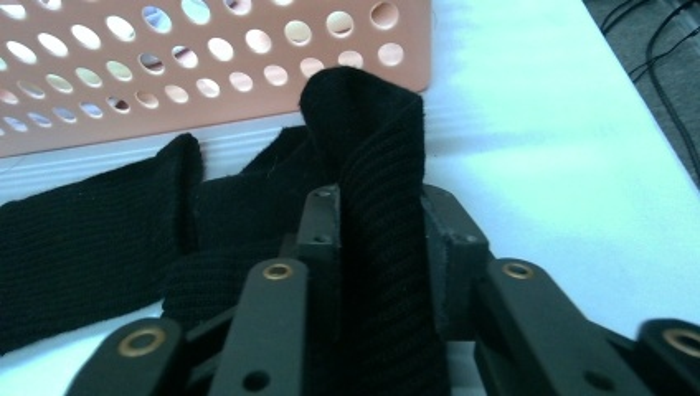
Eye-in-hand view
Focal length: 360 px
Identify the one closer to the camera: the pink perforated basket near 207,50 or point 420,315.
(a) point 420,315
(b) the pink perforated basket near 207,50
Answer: a
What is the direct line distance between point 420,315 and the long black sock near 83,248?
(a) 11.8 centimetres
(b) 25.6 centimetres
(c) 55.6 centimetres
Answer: a
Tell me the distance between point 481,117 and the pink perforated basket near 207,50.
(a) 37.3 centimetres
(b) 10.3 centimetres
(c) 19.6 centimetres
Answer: b
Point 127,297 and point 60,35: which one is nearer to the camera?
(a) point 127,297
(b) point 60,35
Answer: a
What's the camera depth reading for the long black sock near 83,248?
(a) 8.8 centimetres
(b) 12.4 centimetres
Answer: b
